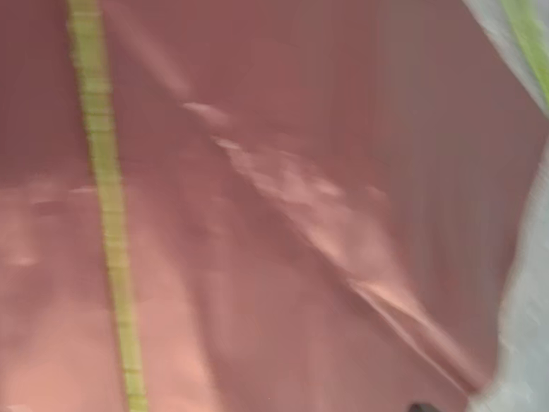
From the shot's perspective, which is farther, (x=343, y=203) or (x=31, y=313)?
(x=343, y=203)

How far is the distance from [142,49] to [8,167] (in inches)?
3.94

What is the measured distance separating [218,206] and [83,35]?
0.397 ft

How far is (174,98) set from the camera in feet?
0.90

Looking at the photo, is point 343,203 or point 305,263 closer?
point 305,263

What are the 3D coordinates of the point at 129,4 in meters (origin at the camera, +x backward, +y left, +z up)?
(-0.258, 0.083, 0.109)

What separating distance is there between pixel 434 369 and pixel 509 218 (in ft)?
0.49

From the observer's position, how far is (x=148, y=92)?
0.861 ft

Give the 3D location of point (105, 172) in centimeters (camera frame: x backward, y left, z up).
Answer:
(-24.4, 9.1, 1.7)

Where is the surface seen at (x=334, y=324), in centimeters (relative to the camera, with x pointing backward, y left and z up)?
(-33.6, -3.4, -7.0)

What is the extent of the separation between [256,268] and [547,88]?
1.211 ft

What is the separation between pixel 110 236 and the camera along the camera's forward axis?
0.24 metres

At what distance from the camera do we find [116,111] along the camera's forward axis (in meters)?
0.25

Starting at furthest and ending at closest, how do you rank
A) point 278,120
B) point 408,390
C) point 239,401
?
point 408,390 → point 278,120 → point 239,401

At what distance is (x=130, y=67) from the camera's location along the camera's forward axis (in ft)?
0.84

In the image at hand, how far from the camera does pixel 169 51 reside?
0.27 metres

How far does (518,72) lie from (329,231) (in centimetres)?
27.3

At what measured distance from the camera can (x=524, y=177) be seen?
0.49 meters

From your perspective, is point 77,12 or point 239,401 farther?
point 239,401

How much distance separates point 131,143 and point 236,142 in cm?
7.0

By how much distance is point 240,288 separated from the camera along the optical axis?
11.53 inches

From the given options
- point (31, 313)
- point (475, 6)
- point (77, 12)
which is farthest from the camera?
point (475, 6)

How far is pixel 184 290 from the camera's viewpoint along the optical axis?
269 mm
